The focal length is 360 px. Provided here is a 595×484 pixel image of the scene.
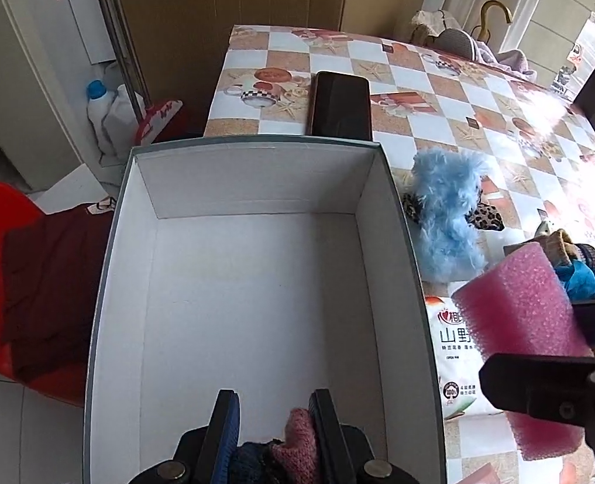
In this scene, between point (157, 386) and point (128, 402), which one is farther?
point (157, 386)

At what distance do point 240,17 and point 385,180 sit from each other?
715 mm

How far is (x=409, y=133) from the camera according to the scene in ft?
1.48

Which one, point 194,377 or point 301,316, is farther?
point 301,316

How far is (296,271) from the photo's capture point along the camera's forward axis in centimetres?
32.3

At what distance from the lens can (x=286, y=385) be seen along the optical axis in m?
0.27

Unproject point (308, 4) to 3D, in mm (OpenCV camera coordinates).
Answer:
(35, -548, 692)

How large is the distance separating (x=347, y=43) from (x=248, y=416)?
58.7 cm

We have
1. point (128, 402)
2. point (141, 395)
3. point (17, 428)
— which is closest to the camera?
point (128, 402)

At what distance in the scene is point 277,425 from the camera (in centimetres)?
25.0

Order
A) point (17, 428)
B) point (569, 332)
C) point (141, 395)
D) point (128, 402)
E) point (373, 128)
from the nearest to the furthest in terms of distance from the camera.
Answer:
1. point (569, 332)
2. point (128, 402)
3. point (141, 395)
4. point (373, 128)
5. point (17, 428)

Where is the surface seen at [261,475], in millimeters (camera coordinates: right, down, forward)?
(-9, 61, 80)

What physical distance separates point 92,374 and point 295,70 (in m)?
0.48

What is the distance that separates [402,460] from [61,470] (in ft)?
2.83

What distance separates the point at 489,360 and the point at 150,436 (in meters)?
0.25

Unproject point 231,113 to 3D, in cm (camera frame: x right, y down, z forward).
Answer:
(-8.0, -16.6, 43.4)

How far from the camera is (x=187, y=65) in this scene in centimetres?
86.1

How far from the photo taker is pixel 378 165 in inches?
11.40

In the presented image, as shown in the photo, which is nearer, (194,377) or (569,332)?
(569,332)

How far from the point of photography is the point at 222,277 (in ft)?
1.03

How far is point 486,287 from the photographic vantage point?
102 mm

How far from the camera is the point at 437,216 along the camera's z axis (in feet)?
1.04

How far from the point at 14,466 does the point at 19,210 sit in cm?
68.7
